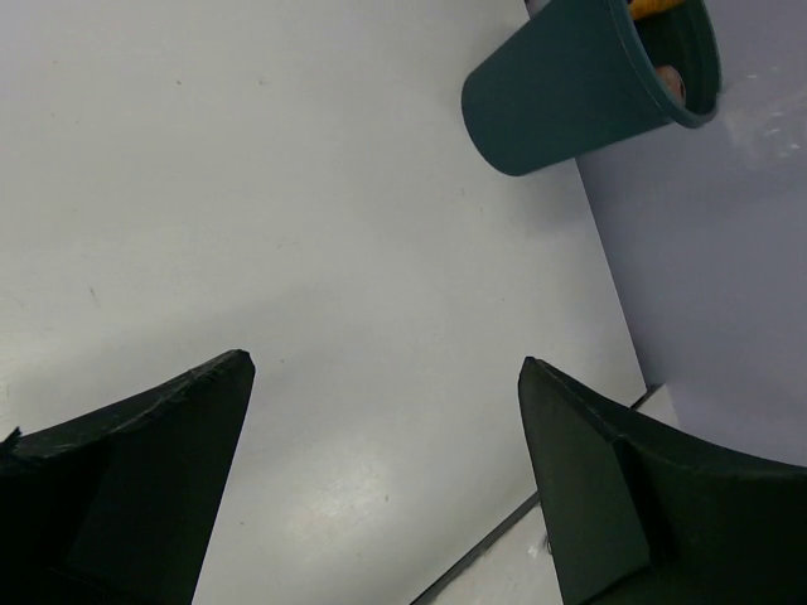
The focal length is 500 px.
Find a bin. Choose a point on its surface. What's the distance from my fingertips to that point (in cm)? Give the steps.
Where the fingertips would meet: at (383, 362), depth ~ 14.9 cm
Bin: at (574, 95), depth ~ 53.8 cm
Forward = object depth - fingertip depth = 53.8 - 14.9 = 38.9 cm
Right of the fingertips ~ 19.3 cm
Down from the fingertips ~ -24.8 cm
Distance = sqrt(forward**2 + right**2 + down**2) = sqrt(38.9**2 + 19.3**2 + (-24.8)**2) = 50.0 cm
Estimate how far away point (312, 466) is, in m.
0.459
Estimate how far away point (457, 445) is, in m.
0.568
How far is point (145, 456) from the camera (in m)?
0.089
